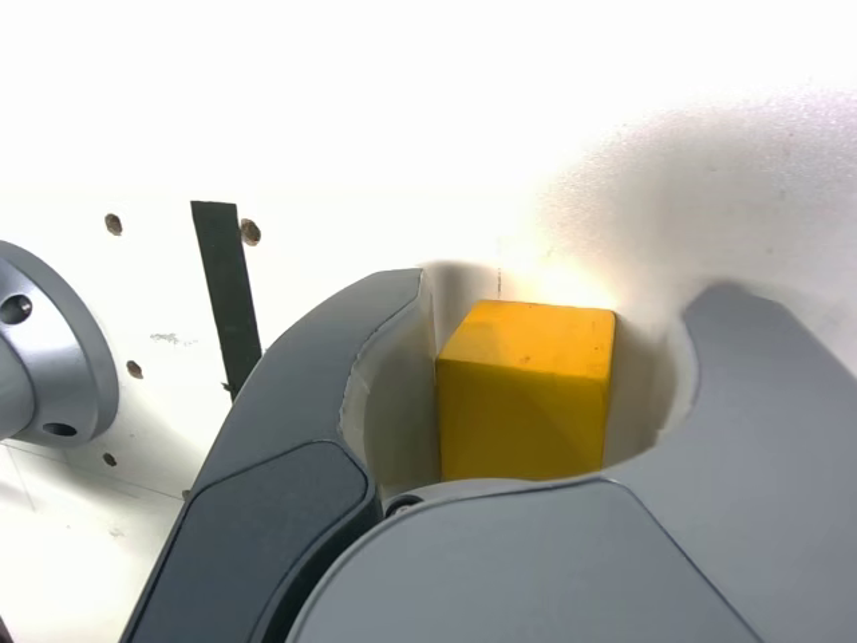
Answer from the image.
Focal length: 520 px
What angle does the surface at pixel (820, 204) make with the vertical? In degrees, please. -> 90 deg
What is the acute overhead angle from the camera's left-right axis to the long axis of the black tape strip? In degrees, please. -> 87 deg
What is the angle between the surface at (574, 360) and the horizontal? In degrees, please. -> 89 deg
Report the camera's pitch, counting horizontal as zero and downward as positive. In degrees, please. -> 59 deg
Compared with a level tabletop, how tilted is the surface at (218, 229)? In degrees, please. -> 0 deg
